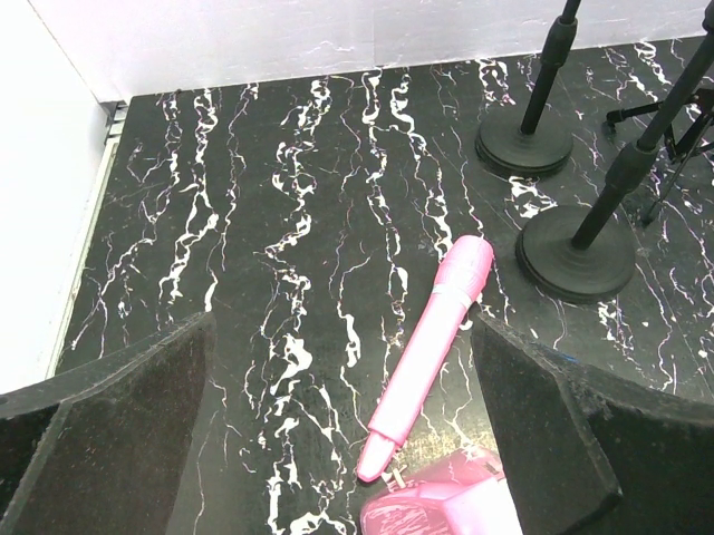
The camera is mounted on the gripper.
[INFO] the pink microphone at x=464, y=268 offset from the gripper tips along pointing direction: 174 millimetres
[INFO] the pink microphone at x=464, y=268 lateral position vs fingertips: 106 millimetres right
